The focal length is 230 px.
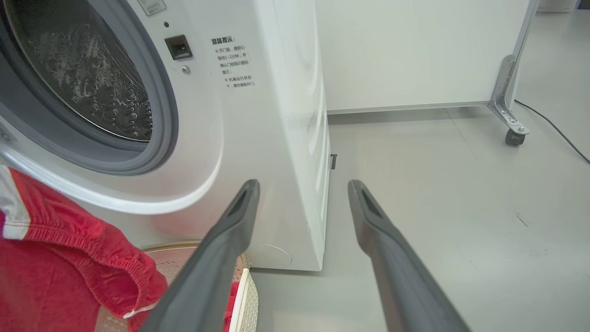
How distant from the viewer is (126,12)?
180 mm

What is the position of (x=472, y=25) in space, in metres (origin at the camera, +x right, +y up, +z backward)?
(0.466, 0.366, -0.563)

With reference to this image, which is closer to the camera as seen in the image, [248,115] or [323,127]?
[248,115]

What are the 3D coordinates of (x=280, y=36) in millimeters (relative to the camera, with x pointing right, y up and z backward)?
(-11, 114, -198)

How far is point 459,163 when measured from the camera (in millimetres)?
592

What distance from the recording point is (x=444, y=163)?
606mm

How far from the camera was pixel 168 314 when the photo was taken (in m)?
0.053

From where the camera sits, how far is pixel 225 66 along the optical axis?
0.602 feet

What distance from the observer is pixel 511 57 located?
594 millimetres

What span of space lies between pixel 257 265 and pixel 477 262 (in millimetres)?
403

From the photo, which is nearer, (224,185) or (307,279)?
(224,185)

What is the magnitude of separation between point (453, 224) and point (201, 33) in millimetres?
547

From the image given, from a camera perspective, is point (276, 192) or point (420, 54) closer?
point (276, 192)

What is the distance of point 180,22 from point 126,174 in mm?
242

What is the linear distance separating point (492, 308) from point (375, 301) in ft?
0.590

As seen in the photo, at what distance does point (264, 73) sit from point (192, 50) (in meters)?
0.070

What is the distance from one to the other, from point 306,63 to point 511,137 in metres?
0.637

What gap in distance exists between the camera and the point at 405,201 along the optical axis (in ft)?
1.742

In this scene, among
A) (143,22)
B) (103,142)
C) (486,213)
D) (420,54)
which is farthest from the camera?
(420,54)

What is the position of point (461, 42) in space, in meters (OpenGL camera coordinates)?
(0.456, 0.335, -0.594)

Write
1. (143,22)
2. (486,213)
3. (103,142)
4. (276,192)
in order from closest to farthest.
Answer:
(143,22)
(276,192)
(103,142)
(486,213)

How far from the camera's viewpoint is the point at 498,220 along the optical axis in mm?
453

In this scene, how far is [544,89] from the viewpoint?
2.546 ft
